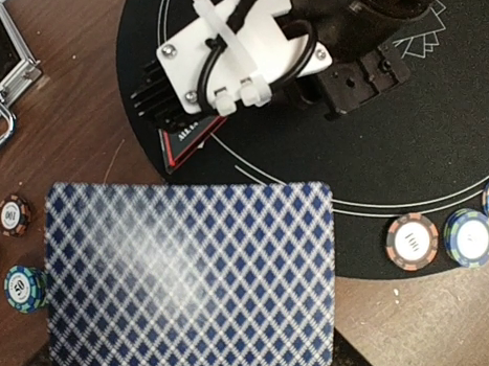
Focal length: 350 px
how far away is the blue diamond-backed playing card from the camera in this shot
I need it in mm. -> 67
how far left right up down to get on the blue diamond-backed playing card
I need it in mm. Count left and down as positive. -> (2, -35)
